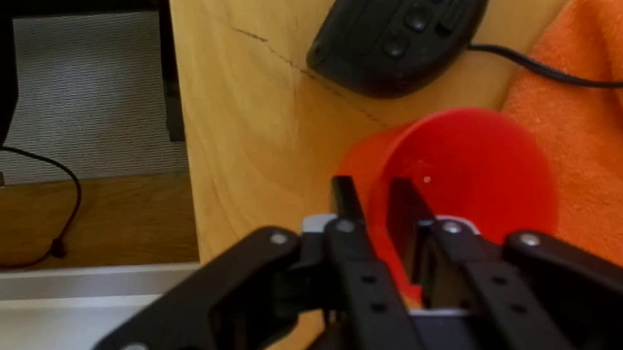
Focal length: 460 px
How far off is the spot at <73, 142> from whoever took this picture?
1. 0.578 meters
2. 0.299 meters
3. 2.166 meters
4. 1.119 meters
4
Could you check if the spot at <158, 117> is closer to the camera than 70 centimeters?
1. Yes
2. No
2
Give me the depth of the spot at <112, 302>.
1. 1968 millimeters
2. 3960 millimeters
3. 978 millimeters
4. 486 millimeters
3
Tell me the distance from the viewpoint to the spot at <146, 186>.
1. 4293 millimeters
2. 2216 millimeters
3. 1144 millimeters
3
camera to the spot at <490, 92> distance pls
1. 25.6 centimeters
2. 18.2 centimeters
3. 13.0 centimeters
1
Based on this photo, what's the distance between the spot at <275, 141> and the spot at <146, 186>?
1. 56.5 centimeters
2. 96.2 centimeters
2
